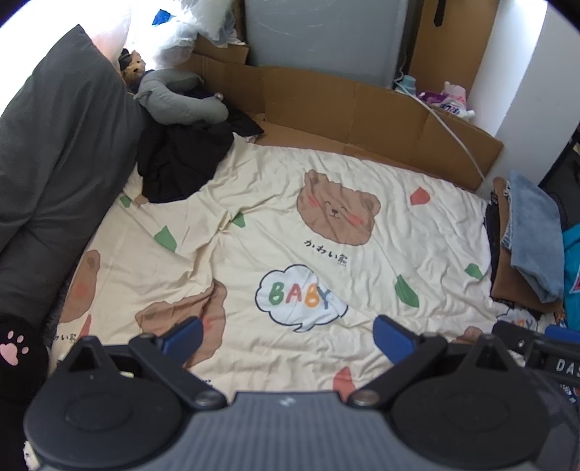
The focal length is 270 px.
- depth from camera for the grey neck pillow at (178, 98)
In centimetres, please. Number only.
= 58.4
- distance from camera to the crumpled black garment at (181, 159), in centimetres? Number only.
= 62.4
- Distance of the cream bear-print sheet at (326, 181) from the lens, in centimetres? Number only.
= 68.2
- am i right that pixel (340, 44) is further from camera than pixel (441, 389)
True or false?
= True
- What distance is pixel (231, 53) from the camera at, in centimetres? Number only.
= 63.1
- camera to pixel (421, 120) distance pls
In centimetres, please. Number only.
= 61.1
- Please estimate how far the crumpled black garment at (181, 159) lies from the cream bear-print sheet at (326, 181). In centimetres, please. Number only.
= 38.2
